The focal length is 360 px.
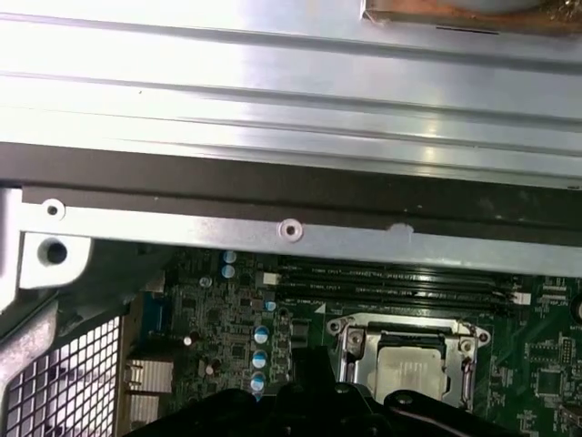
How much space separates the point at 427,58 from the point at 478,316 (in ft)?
0.577

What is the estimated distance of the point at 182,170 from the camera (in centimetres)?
7.4

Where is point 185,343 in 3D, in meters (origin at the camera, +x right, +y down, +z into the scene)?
(-0.060, 0.071, 0.211)

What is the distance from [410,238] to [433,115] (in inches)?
8.17

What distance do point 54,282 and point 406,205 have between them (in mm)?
77

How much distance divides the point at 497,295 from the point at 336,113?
156mm

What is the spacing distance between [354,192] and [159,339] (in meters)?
0.188

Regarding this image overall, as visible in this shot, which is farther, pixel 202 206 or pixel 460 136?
pixel 460 136

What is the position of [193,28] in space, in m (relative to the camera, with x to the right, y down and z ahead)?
(-0.066, -0.133, 0.247)

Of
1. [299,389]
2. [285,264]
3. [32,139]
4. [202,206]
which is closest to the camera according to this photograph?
[202,206]

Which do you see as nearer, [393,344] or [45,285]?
[45,285]

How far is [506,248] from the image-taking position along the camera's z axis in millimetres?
75

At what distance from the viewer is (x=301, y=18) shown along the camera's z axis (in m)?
0.247

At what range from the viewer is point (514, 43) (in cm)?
25.0

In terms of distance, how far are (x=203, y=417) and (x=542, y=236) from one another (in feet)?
0.306

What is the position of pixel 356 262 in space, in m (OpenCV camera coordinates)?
(0.041, 0.025, 0.220)

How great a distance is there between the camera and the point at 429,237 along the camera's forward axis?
0.075m

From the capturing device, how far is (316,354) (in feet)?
0.464

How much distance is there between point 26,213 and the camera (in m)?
0.075

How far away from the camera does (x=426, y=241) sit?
0.075m

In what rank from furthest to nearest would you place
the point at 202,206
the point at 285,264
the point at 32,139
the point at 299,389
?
the point at 32,139 → the point at 285,264 → the point at 299,389 → the point at 202,206

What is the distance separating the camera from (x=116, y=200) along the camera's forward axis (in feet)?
0.245

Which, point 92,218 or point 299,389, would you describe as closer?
point 92,218
